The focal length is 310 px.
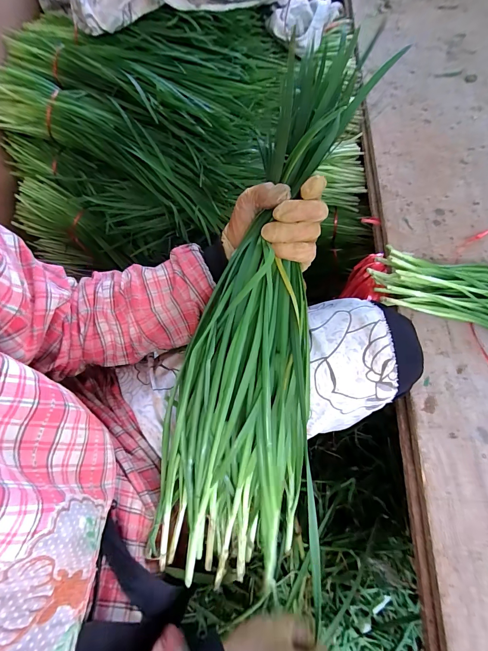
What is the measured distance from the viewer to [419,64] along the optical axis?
60.6 centimetres

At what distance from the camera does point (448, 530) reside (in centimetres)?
28.4

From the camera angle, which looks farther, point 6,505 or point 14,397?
point 14,397

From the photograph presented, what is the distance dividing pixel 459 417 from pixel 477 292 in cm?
14.5

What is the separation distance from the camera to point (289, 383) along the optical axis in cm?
27.7

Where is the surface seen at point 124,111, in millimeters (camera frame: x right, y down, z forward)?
(-203, -366, 523)

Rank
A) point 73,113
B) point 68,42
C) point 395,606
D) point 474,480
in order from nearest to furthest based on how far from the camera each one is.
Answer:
point 474,480, point 395,606, point 73,113, point 68,42

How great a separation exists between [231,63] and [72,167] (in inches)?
13.82

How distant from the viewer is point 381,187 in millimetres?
467

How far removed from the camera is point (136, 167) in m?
0.53

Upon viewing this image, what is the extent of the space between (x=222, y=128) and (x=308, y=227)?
0.36m

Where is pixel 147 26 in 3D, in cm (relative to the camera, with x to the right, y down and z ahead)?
(-18.2, -56.2, 57.6)

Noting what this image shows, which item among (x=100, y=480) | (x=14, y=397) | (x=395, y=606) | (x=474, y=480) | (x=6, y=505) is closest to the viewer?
(x=6, y=505)

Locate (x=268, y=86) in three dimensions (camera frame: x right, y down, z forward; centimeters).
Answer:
(4.4, -43.2, 55.4)

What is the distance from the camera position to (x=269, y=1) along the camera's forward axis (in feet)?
1.99

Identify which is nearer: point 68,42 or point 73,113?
point 73,113

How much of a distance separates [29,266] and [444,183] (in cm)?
55.3

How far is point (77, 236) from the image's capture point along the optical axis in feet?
1.87

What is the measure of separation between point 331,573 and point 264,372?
370mm

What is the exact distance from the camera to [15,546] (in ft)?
0.55

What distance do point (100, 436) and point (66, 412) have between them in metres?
0.04

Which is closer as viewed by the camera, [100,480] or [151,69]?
[100,480]

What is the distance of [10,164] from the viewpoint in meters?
0.57
